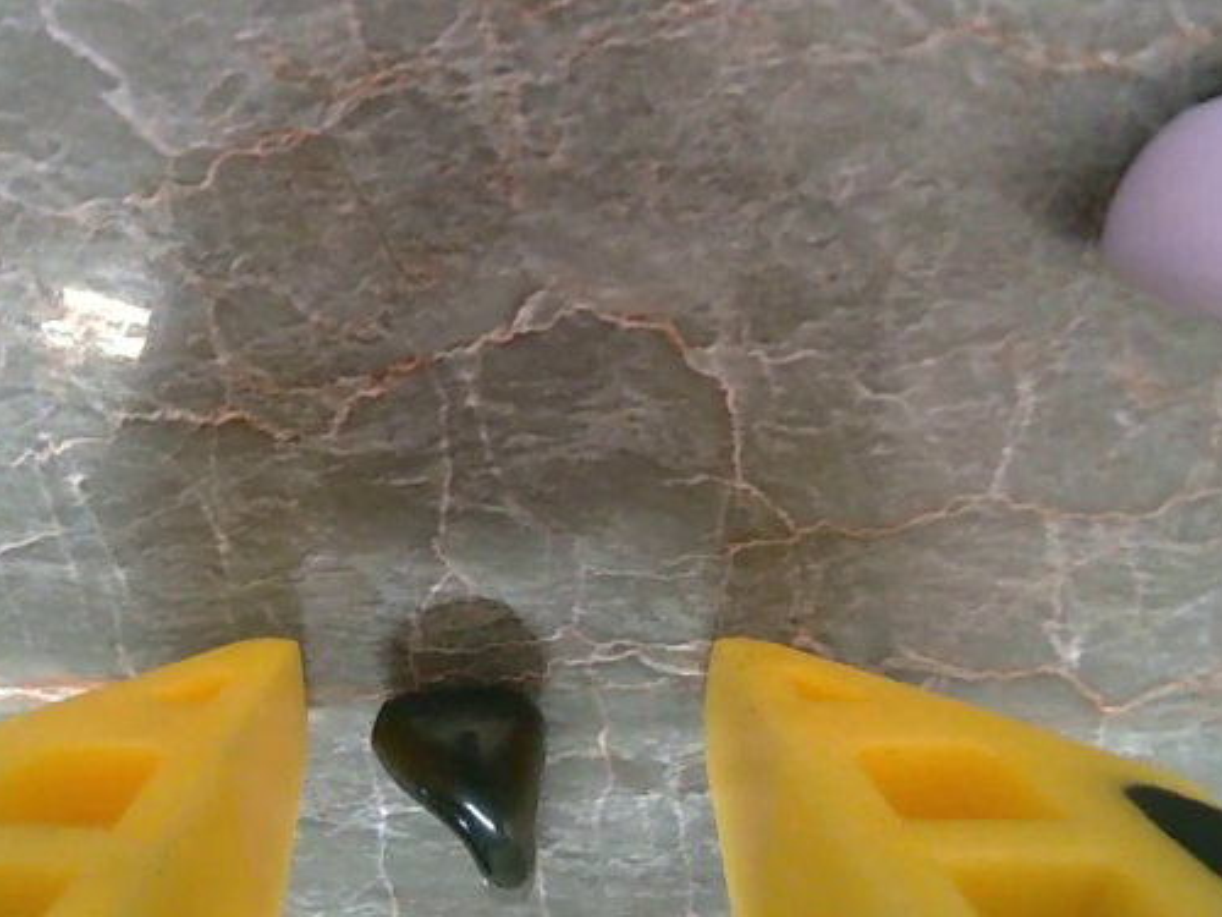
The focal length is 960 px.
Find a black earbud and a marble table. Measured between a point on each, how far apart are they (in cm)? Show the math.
Black earbud: at (465, 764), depth ≈ 9.0 cm
Marble table: at (446, 111), depth ≈ 7.1 cm
Gap in the image plane ≈ 5.7 cm
Depth gap = 9.0 - 7.1 = 1.9 cm
Distance = √(gap in the image plane² + depth gap²) = √(5.7² + 1.9²) = 6.0 cm
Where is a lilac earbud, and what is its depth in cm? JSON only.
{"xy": [1208, 194], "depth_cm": 6.3}
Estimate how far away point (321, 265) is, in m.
0.076
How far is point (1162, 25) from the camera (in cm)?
6.7
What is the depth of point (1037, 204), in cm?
7.3
